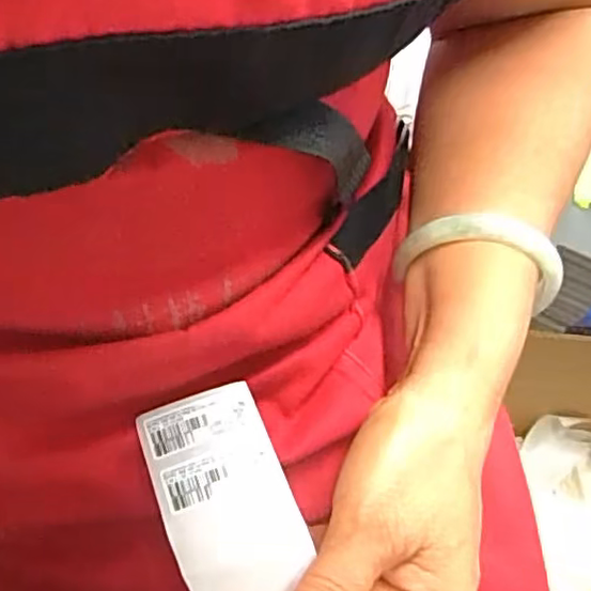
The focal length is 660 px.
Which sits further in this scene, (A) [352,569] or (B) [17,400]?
(B) [17,400]

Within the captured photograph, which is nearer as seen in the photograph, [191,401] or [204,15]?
[204,15]

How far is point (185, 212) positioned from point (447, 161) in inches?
5.66

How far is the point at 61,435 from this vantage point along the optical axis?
262 mm

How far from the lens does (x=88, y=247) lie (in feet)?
0.736

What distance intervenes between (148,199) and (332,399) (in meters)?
0.147

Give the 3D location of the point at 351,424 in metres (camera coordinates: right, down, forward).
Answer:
(0.026, 0.063, 0.319)

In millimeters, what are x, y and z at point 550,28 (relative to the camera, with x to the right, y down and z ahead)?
(112, -119, 323)

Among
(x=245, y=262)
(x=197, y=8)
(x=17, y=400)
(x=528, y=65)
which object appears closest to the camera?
(x=197, y=8)

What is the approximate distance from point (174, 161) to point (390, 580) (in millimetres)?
163

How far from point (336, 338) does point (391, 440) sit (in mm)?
92

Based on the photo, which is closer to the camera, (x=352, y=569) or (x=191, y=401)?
(x=352, y=569)

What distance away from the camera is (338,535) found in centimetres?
22.5

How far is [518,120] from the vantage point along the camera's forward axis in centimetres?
31.3

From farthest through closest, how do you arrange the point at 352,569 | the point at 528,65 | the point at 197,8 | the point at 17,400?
1. the point at 528,65
2. the point at 17,400
3. the point at 352,569
4. the point at 197,8

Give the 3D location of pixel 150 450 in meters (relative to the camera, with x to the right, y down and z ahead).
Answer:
(-0.061, 0.065, 0.264)

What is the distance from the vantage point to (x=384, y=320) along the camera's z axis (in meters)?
0.352

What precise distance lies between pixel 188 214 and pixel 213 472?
0.103 m

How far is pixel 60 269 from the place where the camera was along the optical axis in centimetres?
22.5

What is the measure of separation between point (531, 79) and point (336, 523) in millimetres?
216

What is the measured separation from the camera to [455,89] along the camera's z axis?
1.098ft

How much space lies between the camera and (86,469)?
0.905 feet

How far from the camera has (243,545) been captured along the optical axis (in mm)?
244
